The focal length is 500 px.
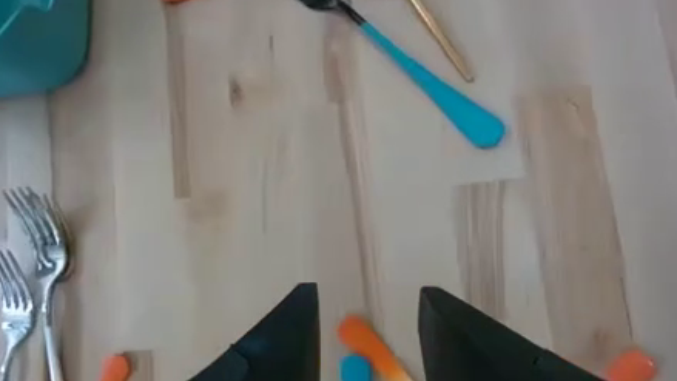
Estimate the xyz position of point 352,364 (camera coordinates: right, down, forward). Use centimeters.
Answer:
(0.8, 10.2, 28.8)

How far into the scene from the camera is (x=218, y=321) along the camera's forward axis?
1.015 feet

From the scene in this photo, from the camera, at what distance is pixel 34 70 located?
0.325m

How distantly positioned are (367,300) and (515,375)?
0.234 metres

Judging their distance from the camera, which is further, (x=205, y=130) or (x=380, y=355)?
(x=205, y=130)

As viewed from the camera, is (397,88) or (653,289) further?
(397,88)

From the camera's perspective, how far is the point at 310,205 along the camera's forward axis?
1.026ft

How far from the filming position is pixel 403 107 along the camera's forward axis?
31.4 centimetres

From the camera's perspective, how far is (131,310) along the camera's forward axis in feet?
1.054

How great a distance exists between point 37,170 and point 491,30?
0.324 m

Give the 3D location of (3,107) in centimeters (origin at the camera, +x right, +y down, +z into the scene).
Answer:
(-25.2, -6.3, 37.0)

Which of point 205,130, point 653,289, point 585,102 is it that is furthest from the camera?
point 205,130

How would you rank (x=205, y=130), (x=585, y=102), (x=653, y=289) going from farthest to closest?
(x=205, y=130), (x=585, y=102), (x=653, y=289)

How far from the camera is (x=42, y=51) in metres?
0.318

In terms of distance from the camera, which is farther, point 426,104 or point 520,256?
point 426,104

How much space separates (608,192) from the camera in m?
0.283

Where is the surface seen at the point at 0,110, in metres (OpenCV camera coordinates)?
(-0.254, -0.060, 0.370)

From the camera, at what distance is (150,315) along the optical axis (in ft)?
1.044

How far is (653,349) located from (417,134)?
175 millimetres

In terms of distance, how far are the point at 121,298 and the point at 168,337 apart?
0.044 metres

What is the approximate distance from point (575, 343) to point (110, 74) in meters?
0.349

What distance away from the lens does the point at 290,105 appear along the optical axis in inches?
12.91

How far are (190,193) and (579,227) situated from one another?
239 mm
